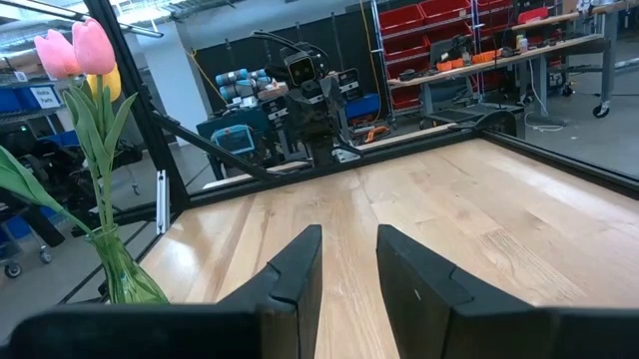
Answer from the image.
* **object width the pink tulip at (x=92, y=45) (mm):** 33
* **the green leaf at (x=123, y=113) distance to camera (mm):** 346
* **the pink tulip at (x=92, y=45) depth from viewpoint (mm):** 308
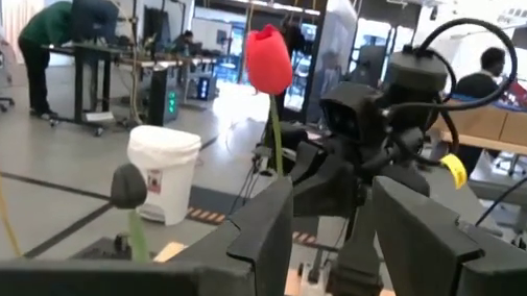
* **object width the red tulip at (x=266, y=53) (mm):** 28
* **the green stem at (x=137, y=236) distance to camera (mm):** 327
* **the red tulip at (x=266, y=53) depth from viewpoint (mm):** 227
